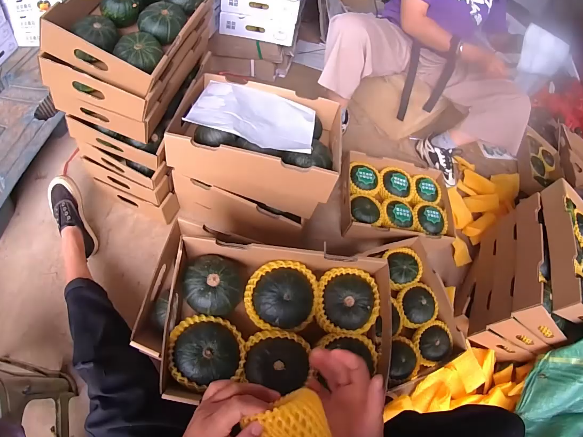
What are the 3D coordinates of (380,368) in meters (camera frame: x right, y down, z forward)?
(0.151, 0.246, 0.487)

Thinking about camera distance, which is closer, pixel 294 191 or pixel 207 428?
pixel 207 428

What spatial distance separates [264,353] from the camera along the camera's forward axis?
472mm

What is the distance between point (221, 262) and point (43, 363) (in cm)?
56.9

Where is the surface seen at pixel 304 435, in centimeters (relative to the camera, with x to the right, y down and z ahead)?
(1.7, 19.8, 25.3)

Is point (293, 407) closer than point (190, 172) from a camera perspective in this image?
Yes

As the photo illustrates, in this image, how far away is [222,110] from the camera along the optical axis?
64.6cm

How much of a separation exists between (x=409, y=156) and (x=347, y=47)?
1.660 feet

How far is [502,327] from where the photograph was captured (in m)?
0.65

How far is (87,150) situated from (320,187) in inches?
22.35

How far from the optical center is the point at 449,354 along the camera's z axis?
0.73 m

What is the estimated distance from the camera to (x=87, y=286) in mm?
599

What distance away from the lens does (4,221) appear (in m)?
0.70

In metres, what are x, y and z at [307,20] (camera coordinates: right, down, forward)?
(0.099, -0.963, 1.398)

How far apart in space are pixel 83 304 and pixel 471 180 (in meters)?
1.23

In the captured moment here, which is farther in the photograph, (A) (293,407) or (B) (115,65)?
(B) (115,65)

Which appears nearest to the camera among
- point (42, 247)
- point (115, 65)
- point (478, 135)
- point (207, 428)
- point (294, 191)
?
point (207, 428)

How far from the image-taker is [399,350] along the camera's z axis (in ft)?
2.35

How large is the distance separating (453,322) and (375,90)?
794 millimetres

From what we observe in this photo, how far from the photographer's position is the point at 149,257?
800 mm

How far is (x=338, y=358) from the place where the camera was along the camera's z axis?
0.34 meters

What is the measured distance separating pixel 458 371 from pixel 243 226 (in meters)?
0.71

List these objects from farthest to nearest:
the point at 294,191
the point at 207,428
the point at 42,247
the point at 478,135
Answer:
the point at 478,135 > the point at 42,247 > the point at 294,191 > the point at 207,428
